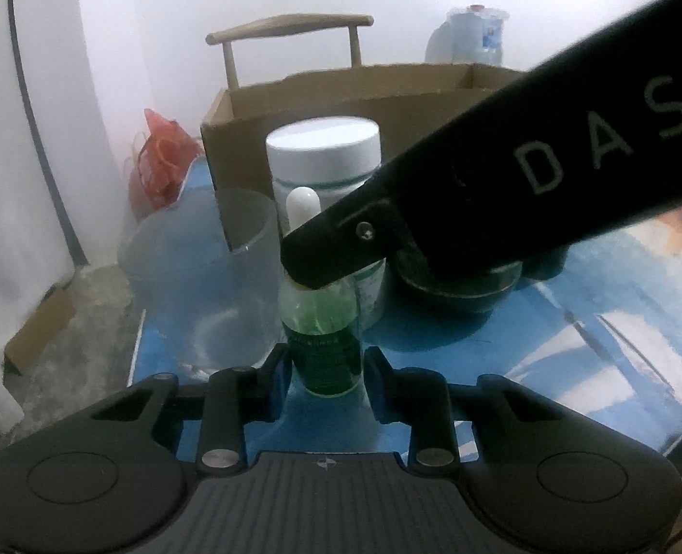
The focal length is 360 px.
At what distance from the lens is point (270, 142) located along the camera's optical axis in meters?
0.153

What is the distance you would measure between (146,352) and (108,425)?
6.36 inches

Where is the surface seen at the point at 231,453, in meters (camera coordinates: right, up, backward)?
(-0.021, -0.035, -0.064)

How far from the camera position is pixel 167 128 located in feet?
3.602

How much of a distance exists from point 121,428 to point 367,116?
185 mm

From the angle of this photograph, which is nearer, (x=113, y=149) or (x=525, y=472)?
(x=525, y=472)

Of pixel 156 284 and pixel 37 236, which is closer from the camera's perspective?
pixel 156 284

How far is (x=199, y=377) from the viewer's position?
186 mm

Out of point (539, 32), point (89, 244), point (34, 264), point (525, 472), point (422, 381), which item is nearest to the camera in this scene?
point (525, 472)

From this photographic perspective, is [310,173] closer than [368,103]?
Yes

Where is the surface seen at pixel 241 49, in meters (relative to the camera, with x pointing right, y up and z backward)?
(-0.452, 1.051, -1.397)

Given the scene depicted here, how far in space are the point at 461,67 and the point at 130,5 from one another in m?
1.561

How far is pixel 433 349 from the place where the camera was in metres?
0.191

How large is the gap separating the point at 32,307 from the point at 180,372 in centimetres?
117.1

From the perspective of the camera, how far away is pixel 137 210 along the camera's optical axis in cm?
117.5

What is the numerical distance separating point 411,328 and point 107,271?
135.1 centimetres

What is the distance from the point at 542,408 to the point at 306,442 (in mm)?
112

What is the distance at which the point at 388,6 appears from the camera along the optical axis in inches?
54.65

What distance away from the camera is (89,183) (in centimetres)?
105.9

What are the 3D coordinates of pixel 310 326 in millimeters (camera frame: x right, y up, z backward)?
(-11, -18, -133)

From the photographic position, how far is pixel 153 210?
118.0 centimetres

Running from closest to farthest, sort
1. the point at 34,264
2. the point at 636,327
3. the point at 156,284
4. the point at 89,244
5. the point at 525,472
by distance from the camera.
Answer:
the point at 525,472
the point at 156,284
the point at 636,327
the point at 34,264
the point at 89,244

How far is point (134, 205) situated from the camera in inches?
45.73
